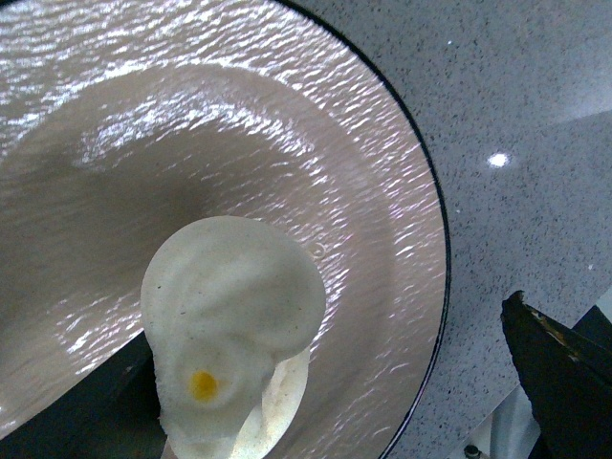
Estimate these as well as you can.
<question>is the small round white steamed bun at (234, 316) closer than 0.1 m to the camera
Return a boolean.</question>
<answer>true</answer>
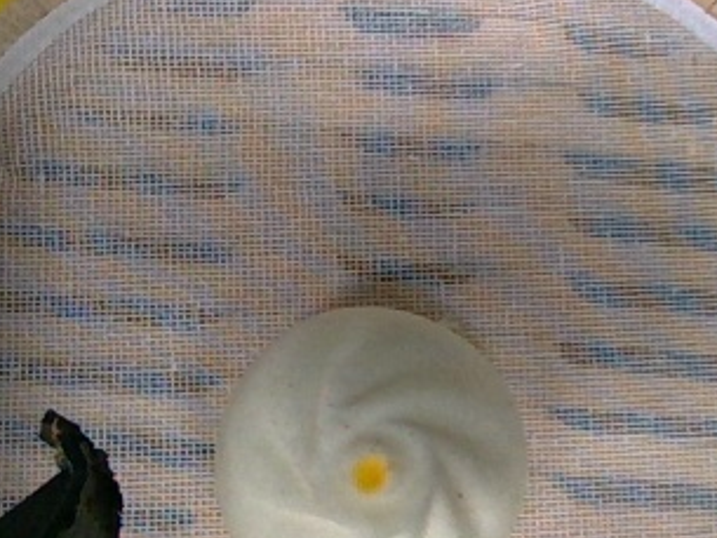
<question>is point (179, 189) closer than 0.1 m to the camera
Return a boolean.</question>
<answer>false</answer>
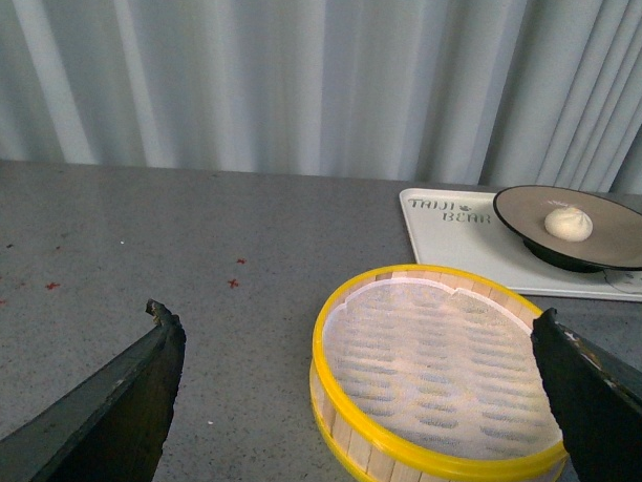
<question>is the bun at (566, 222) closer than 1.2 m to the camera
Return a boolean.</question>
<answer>true</answer>
